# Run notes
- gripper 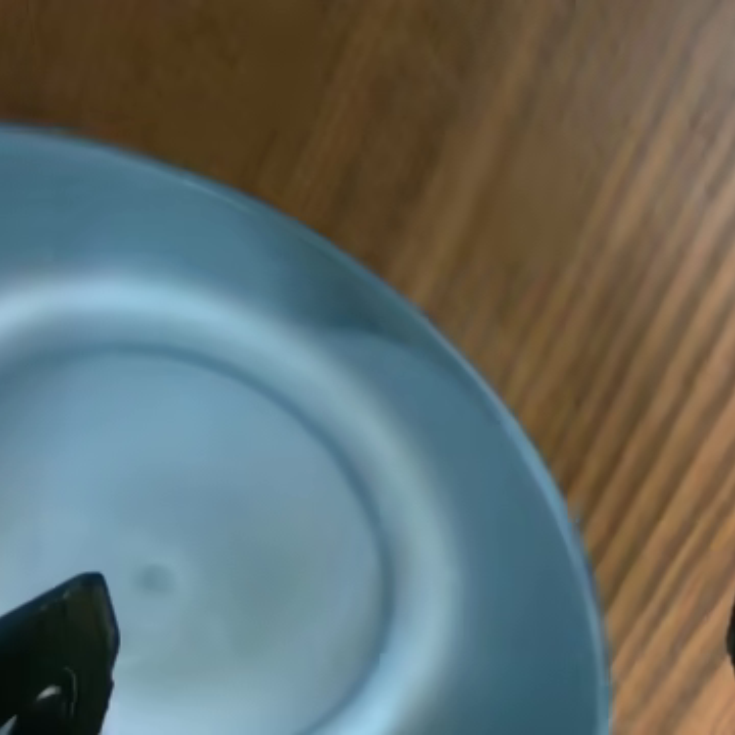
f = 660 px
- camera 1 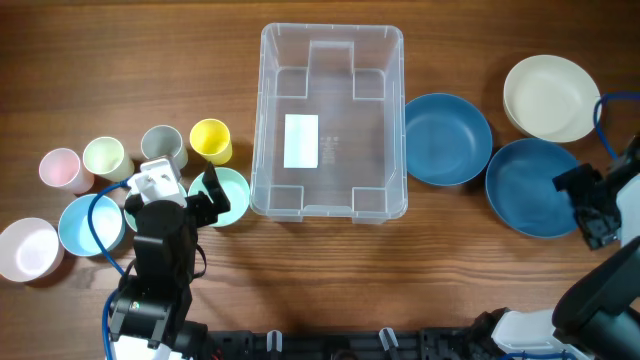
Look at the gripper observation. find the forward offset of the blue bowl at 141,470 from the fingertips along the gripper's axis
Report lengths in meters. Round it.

0.06 metres along the approach axis.

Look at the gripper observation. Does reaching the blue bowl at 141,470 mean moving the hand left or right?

Hmm, left.

